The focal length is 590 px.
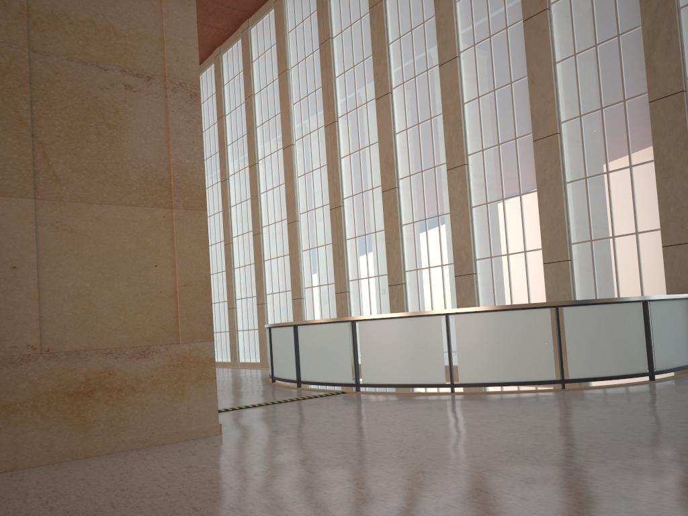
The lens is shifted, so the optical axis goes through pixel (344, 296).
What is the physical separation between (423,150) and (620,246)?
7.89 meters

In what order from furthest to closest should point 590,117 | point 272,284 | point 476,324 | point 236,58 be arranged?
point 236,58
point 272,284
point 590,117
point 476,324

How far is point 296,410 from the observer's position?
37.3 ft

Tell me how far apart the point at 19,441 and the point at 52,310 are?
1.72 m

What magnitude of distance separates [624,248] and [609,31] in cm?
558

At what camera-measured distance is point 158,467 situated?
7177mm

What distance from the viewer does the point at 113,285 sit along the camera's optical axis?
8.50 meters

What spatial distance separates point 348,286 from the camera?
24.0m

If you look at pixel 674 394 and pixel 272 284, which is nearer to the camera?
pixel 674 394

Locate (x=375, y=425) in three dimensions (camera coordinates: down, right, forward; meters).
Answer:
(1.98, 0.49, 9.13)

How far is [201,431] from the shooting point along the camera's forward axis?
9.05 m

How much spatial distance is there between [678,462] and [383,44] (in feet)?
64.0

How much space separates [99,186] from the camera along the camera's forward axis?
8493 mm

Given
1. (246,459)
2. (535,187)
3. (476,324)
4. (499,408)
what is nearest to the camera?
(246,459)

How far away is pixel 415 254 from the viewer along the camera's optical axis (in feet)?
68.7

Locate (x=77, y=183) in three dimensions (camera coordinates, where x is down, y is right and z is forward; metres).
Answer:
(-1.59, -3.73, 8.32)

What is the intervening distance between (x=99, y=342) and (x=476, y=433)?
210 inches

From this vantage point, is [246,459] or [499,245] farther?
[499,245]

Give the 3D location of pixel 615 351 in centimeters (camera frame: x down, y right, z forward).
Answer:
(109, 545, 1196)

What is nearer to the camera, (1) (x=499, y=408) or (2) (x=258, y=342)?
(1) (x=499, y=408)

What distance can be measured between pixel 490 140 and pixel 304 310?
38.7ft

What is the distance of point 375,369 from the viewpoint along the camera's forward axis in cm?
1344

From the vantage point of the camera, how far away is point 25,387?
25.3 ft
